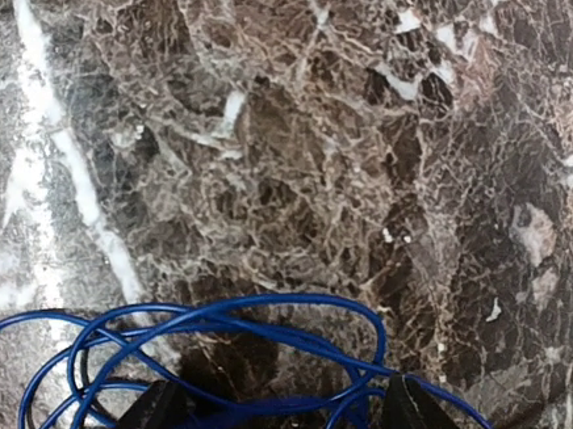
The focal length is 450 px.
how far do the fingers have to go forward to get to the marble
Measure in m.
Estimated 0.041 m.
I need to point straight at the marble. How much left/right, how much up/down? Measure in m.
The move is 0.029 m to the right and 0.061 m up.
